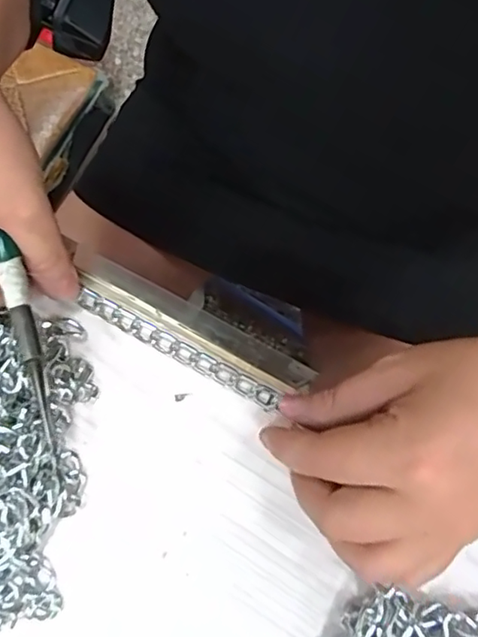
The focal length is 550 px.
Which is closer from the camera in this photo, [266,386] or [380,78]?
[266,386]

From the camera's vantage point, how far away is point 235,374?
306 millimetres

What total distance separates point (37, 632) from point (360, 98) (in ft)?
1.434

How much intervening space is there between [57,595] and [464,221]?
1.217 feet

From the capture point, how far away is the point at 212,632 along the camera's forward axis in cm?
29.5

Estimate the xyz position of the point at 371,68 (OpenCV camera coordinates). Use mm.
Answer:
(116, -219, 456)

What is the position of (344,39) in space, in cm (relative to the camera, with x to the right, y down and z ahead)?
(9.3, -24.5, 45.4)

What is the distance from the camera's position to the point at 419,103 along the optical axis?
0.446 meters

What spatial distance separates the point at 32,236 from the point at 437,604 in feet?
0.863

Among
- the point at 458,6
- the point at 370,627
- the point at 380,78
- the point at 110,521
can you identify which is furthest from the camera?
the point at 380,78

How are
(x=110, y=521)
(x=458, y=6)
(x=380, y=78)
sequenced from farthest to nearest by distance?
(x=380, y=78) → (x=458, y=6) → (x=110, y=521)

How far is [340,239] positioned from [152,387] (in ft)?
0.832

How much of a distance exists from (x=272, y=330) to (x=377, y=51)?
68.4cm

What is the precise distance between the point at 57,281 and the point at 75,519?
12.1 centimetres

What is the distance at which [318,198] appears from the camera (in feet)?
1.630

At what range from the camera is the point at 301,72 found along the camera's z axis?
0.473 metres

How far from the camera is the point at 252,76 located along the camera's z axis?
47.8cm

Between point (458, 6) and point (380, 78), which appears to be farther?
point (380, 78)

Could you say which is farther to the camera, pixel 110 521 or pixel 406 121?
pixel 406 121

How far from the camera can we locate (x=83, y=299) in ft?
1.035

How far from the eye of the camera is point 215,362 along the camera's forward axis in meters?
0.307

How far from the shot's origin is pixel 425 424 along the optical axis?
0.225 metres

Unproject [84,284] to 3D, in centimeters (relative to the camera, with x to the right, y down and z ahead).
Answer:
(-8.6, -2.1, 31.4)
